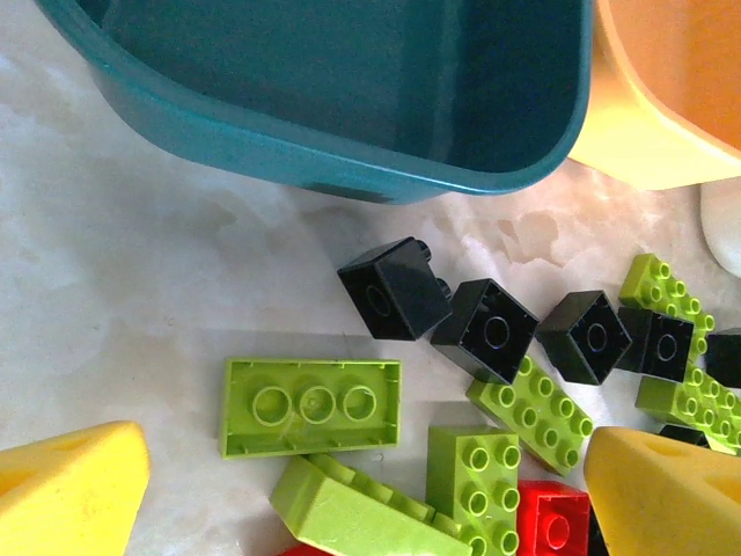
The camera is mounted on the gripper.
Query: Tapping the red brick @ (x=544, y=524) on its right side as the camera sees it: will that move the red brick @ (x=544, y=524) away from the long lime-green brick @ (x=310, y=405)? Answer in JSON.
Result: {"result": "no"}
Query: If this image were projected onto a thin screen and watched from in front of the screen, would the red brick @ (x=544, y=524) appear to the left or right of the long lime-green brick @ (x=310, y=405)? Answer in JSON.
Result: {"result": "right"}
Query: When a scanner sweeps this picture from top to bottom, does it reach the red brick @ (x=544, y=524) later than the long lime-green brick @ (x=310, y=405)? Answer in JSON.
Result: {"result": "yes"}
